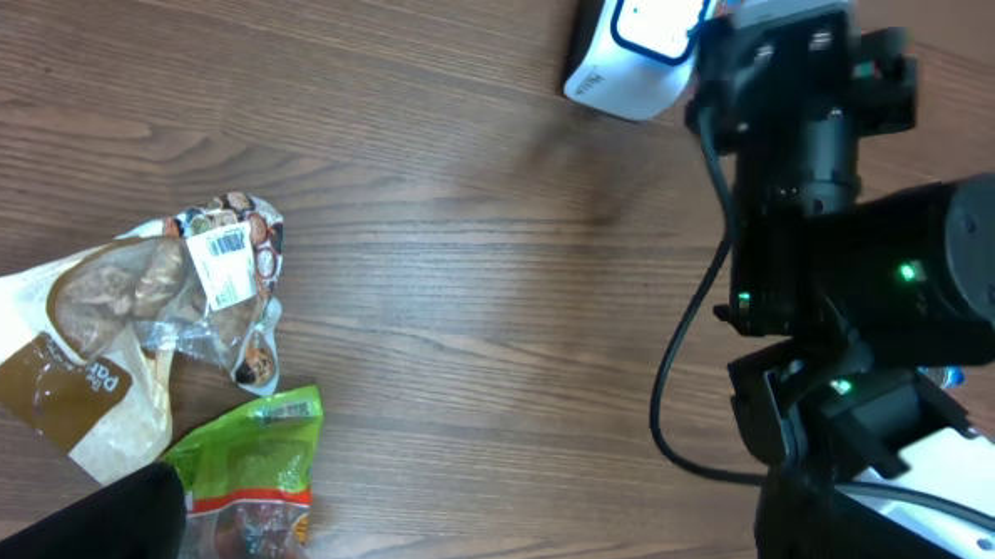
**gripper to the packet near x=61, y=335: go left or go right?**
left

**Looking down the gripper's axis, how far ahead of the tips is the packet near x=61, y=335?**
22.0 cm

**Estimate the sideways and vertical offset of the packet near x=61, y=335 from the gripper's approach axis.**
left by 25.0 cm, down by 9.3 cm

